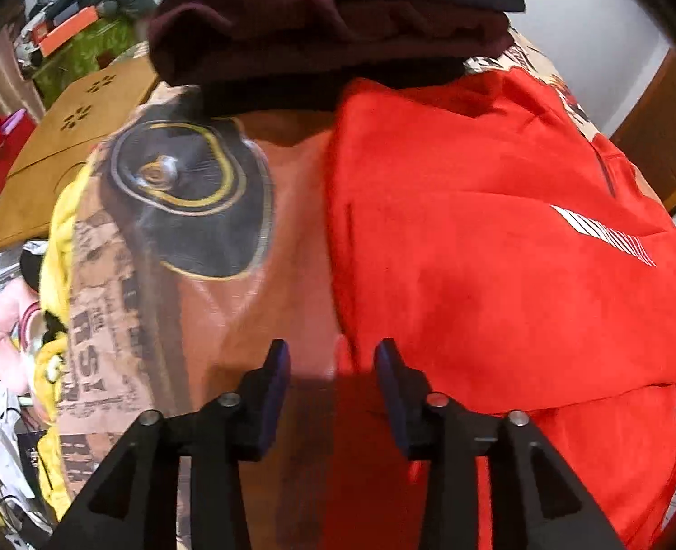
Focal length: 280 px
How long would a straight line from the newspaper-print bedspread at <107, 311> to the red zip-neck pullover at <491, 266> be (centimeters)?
20.8 cm.
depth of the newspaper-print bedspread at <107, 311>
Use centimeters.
11.8 cm.
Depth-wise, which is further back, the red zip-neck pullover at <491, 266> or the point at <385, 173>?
The point at <385, 173>.
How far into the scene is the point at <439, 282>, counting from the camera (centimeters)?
12.5 cm.
